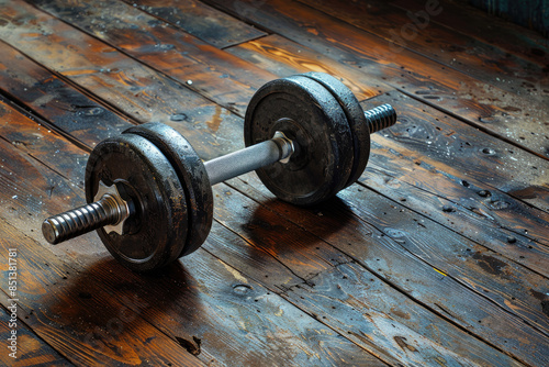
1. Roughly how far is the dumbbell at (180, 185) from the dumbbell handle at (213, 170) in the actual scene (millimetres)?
84 mm
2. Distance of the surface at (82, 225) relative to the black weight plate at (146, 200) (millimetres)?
66 mm
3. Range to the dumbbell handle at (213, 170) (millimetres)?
1034 mm
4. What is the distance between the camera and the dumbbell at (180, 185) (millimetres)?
956 mm
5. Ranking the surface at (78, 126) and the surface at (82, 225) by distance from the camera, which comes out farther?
the surface at (78, 126)
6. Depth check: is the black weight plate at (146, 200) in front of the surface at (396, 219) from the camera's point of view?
yes
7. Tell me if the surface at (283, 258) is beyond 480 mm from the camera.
yes
